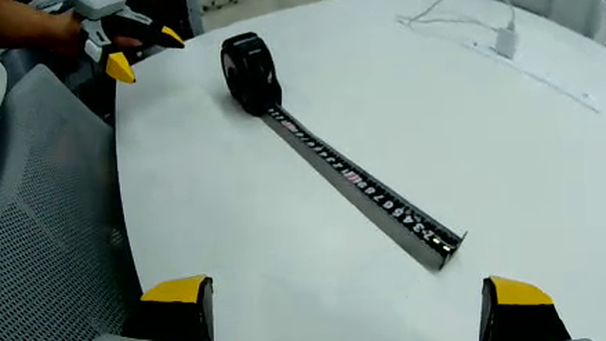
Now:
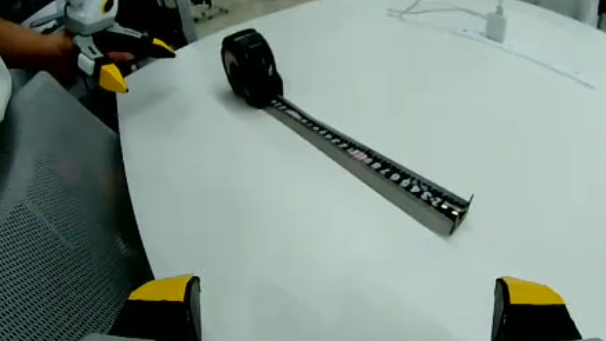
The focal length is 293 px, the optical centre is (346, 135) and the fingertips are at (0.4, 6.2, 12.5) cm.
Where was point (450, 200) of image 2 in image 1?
[442, 235]
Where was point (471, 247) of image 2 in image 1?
[459, 284]
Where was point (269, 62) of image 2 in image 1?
[269, 69]
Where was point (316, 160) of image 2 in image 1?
[309, 177]
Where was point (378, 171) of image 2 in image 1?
[371, 197]
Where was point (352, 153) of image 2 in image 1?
[347, 175]
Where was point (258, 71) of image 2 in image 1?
[257, 78]
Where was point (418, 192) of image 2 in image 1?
[411, 223]
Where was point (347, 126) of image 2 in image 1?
[343, 143]
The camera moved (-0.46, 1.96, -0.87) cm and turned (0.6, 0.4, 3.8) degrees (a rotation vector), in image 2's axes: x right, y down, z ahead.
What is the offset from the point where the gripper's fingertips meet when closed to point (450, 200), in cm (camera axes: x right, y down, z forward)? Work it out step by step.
In image 1: (442, 235)
Lens distortion: too large to triangulate
Depth by eye ~ 19.5 cm
Right of the camera ~ 7.3 cm
Down from the camera ~ 4.6 cm
From the fingertips = (right, down, depth) - fingertips = (7.3, 4.6, 19.5) - (0.4, 6.2, 12.5) = (6.9, -1.6, 7.0) cm
Between the fingers? no
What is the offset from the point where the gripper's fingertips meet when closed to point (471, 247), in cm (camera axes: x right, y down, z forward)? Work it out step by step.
In image 1: (459, 284)
Lens distortion: too large to triangulate
Depth by eye ~ 17.3 cm
Right of the camera ~ 8.3 cm
Down from the camera ~ 7.5 cm
From the fingertips = (right, down, depth) - fingertips = (8.3, 7.5, 17.3) - (0.4, 6.2, 12.5) = (7.9, 1.3, 4.8) cm
Between the fingers? no
